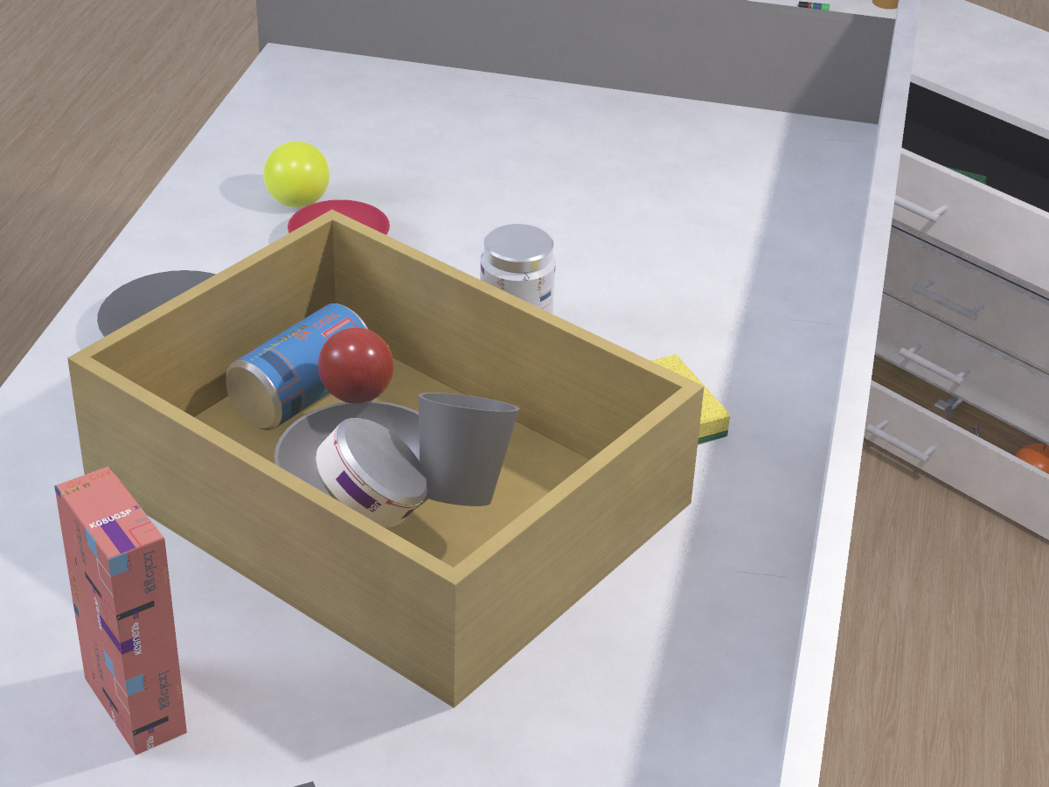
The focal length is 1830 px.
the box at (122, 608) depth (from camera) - 1.19 m.
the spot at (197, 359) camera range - 1.55 m.
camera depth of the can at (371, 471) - 1.35 m.
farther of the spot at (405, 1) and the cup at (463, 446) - The spot at (405, 1).
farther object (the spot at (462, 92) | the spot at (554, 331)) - The spot at (462, 92).
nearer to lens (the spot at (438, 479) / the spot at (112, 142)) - The spot at (438, 479).
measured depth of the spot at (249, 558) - 1.40 m.
